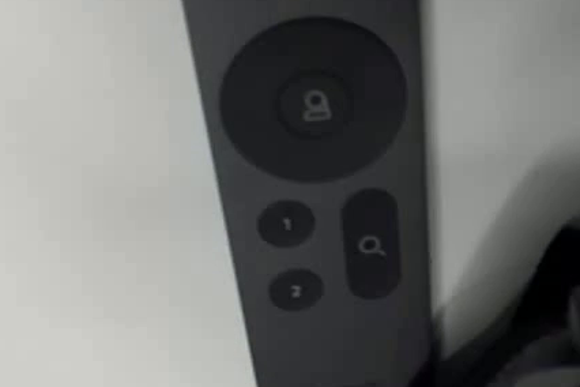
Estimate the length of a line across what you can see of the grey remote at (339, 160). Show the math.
Physical size ≈ 4.6 cm
Opposite edges: (217, 172), (426, 152)
Size in pixels = √((426 − 217)² + (172 − 152)²) = 210 px
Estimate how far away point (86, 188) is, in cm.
21.9
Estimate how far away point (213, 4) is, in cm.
19.3
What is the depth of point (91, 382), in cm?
25.2
